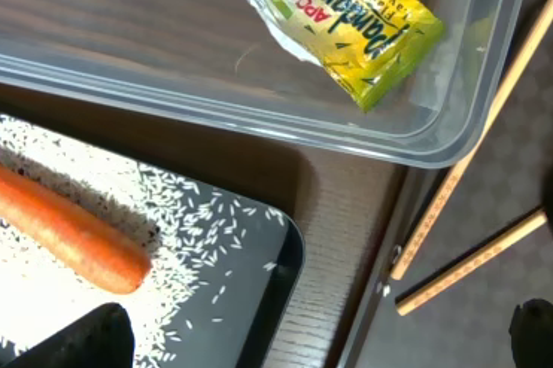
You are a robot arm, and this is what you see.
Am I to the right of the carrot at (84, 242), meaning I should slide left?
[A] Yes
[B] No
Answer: [A] Yes
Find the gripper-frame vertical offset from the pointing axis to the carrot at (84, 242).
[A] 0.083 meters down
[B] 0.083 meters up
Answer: [A] 0.083 meters down
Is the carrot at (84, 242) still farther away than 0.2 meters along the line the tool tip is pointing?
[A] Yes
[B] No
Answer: [B] No
